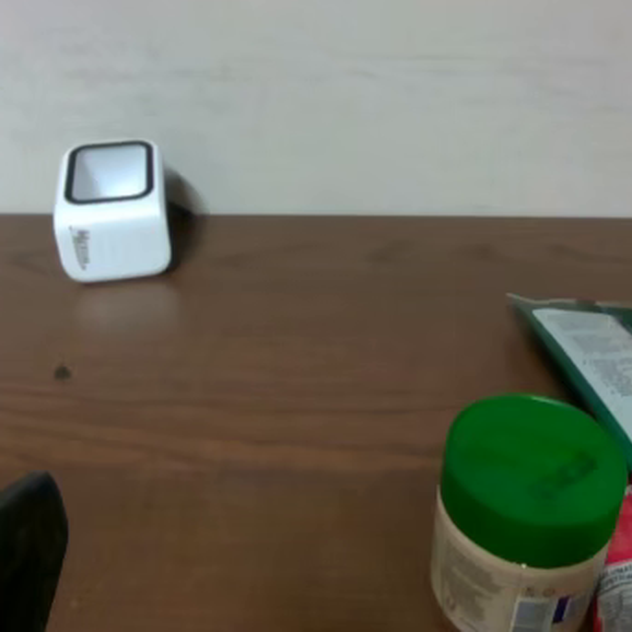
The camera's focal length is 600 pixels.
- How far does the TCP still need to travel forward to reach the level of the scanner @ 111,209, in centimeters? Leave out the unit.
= 39
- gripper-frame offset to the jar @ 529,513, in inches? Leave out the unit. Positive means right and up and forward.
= +2, -3, +3
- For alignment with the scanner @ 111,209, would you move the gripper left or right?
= left
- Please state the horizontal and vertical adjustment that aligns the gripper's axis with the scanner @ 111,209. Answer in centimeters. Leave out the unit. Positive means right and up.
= -19, -6
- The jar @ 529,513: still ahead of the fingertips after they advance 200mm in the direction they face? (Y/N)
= N
